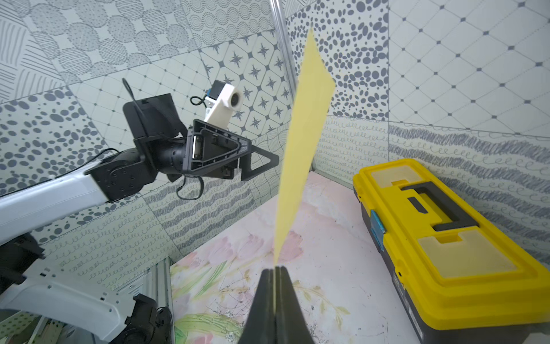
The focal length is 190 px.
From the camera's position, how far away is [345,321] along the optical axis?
42.4 cm

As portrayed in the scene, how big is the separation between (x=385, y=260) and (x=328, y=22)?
64.1 cm

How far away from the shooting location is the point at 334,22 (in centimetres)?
56.4

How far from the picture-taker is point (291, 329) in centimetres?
5.9

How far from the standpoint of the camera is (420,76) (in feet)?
1.457

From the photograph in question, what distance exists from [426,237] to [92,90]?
0.843 metres

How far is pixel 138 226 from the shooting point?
67.2 centimetres

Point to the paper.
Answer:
(303, 143)

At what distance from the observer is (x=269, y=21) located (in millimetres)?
720

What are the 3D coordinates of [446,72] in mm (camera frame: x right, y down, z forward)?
(367, -187, 403)

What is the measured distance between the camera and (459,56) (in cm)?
37.7

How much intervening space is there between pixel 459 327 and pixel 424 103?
415 millimetres

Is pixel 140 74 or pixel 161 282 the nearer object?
pixel 140 74

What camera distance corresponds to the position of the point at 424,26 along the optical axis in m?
0.403

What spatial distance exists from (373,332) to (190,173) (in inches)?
18.31

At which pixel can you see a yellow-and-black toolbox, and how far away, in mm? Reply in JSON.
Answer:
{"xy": [446, 238], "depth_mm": 326}

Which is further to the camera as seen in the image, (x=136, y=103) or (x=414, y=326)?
(x=414, y=326)

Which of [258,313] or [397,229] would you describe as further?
[397,229]

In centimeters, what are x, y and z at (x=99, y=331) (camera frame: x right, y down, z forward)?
(-33.5, 29.6, 37.2)
